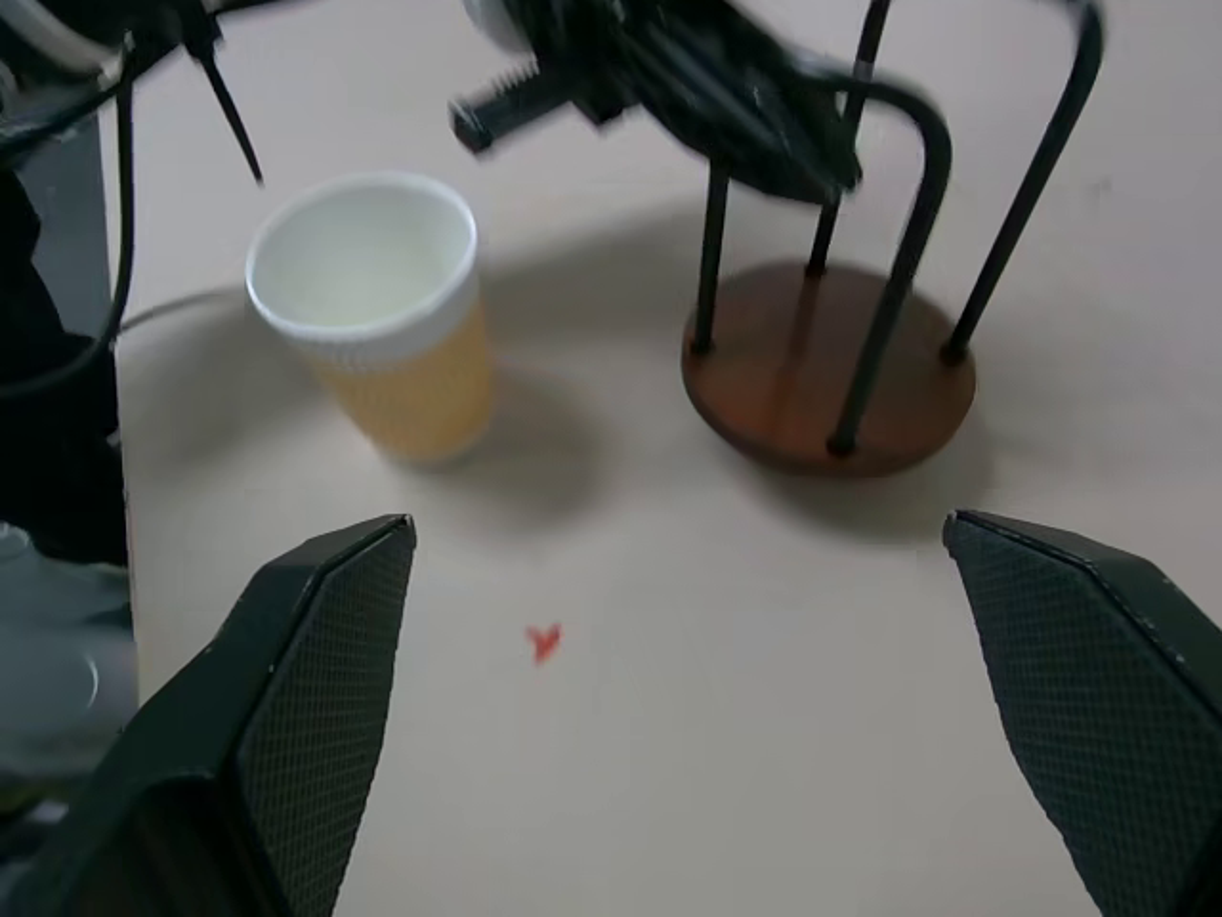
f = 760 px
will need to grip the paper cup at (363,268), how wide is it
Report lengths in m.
0.065 m
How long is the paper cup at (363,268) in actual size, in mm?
94 mm
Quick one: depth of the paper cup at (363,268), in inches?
10.5 in
